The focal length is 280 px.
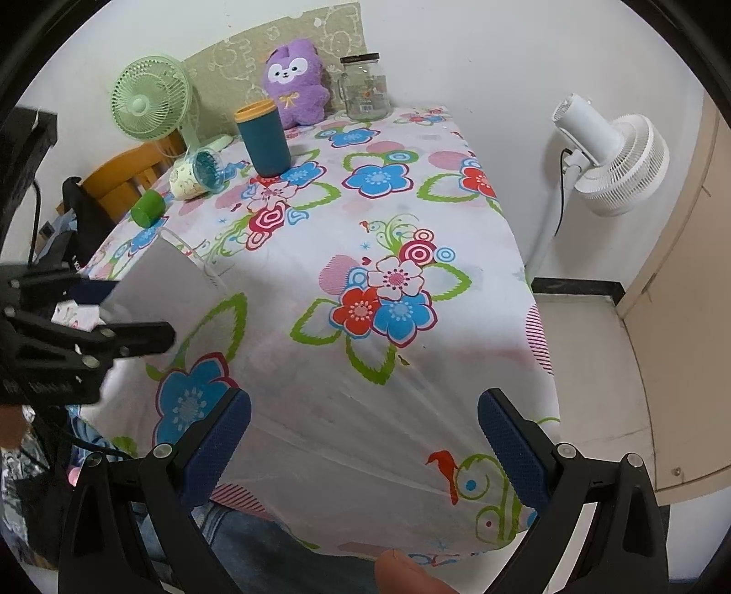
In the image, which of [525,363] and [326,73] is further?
[326,73]

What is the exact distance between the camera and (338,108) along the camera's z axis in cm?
53.0

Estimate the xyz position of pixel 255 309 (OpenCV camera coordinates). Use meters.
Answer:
(-0.083, -0.002, 0.207)

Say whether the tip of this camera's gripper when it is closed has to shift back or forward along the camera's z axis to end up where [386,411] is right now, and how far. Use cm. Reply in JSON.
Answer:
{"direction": "forward", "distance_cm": 1.9}

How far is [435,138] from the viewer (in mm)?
361

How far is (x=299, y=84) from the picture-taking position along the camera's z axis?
0.42 m

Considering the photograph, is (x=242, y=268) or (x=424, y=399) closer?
(x=424, y=399)

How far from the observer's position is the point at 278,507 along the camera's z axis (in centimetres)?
12.1

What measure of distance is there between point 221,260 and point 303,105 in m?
0.43

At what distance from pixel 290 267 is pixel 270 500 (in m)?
0.17

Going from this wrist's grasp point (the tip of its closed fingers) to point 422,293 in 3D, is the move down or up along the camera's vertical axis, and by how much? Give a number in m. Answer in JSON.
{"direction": "up", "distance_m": 0.050}

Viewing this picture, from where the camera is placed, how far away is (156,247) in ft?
0.49

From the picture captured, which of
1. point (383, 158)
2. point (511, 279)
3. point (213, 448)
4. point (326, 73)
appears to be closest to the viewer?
point (213, 448)

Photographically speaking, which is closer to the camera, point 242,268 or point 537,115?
point 242,268

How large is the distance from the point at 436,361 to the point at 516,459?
0.296 feet

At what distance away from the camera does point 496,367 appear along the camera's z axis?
0.15 metres

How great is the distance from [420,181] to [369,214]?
8.3 cm

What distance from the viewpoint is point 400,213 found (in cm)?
24.9

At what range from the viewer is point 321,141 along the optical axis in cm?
40.8

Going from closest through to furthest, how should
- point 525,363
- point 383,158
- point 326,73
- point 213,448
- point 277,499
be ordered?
point 213,448, point 277,499, point 525,363, point 383,158, point 326,73

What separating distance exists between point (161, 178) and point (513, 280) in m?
0.79

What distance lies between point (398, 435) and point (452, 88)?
695 mm

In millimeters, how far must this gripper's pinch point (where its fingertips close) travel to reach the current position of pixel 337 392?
35

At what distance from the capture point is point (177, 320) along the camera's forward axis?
15.2cm

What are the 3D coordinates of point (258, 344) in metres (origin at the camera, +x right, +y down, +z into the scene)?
(-0.074, 0.023, 0.187)

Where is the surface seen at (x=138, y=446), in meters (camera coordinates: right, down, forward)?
(-0.174, 0.104, 0.146)

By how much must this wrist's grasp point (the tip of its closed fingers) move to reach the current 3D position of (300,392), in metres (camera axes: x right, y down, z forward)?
(-0.039, 0.012, 0.033)
